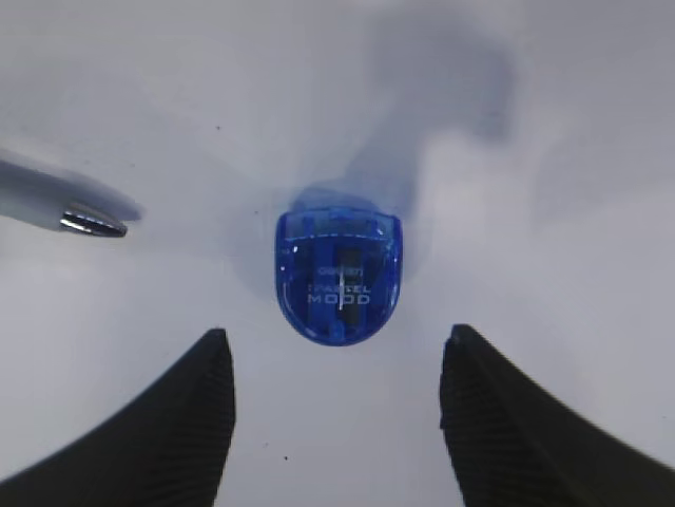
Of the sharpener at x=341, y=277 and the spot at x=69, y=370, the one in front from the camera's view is the sharpener at x=341, y=277.
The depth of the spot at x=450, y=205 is 16 centimeters.
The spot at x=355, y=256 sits 14 centimeters from the camera.
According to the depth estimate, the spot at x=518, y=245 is 16 centimeters from the camera.
